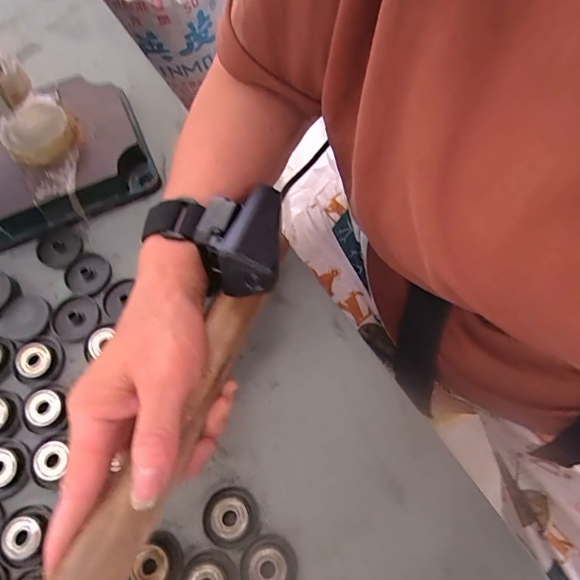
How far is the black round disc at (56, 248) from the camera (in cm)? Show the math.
Endpoints: (36, 248), (83, 248)
Real span ≈ 3.6 cm
Span in the image = 83 - 36 = 47 px
Focal length ≈ 420 px
Distance = focal length · real span / span in the image = 420 · 3.6 / 47 = 32.2 cm
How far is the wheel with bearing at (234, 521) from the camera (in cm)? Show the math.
Endpoints: (230, 486), (230, 549)
Real span ≈ 3.7 cm
Span in the image = 549 - 486 = 63 px
Distance = focal length · real span / span in the image = 420 · 3.7 / 63 = 24.7 cm
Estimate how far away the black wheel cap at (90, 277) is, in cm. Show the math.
Endpoints: (64, 274), (111, 274)
Real span ≈ 3.5 cm
Span in the image = 111 - 64 = 47 px
Distance = focal length · real span / span in the image = 420 · 3.5 / 47 = 31.3 cm
